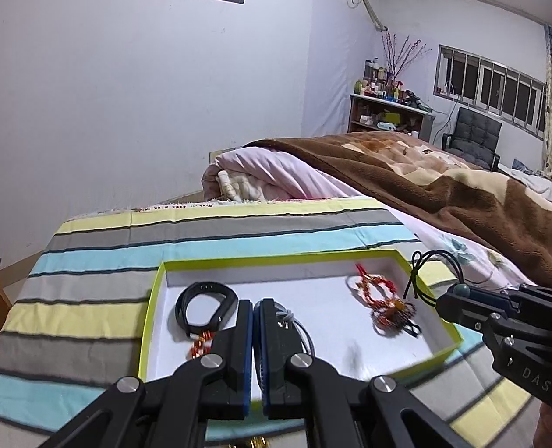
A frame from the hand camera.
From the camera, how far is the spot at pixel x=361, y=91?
2172mm
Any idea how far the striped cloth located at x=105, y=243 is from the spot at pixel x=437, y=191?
766mm
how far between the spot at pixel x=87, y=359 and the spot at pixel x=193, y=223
245mm
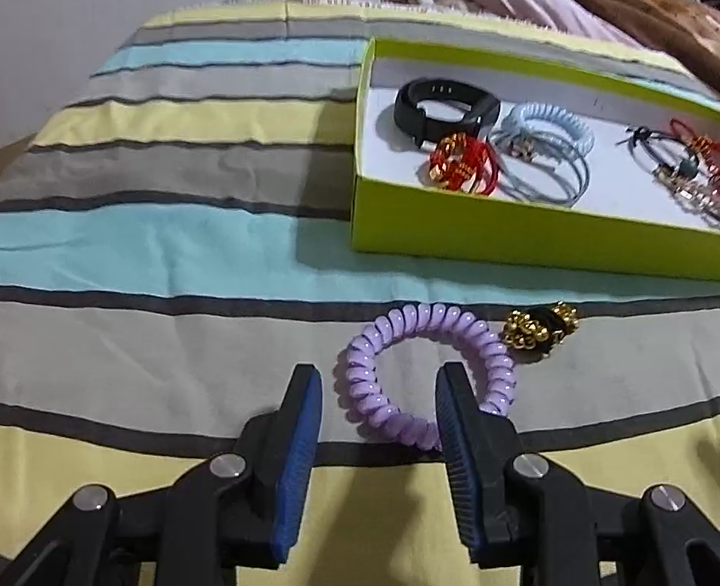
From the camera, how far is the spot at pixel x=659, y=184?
226mm
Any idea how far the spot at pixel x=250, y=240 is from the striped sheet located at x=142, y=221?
49mm
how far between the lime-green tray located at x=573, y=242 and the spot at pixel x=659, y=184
120mm
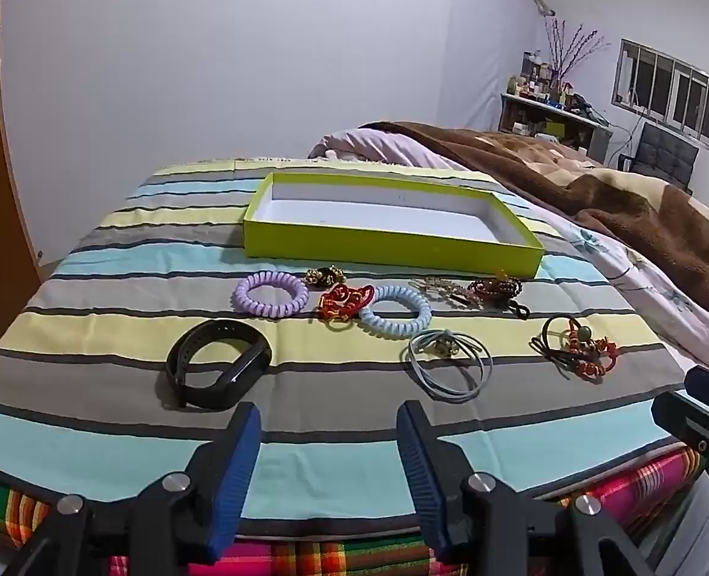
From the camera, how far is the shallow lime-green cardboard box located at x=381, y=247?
312mm
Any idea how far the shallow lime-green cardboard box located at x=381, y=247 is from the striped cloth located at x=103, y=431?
247mm
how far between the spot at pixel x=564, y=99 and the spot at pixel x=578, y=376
2685mm
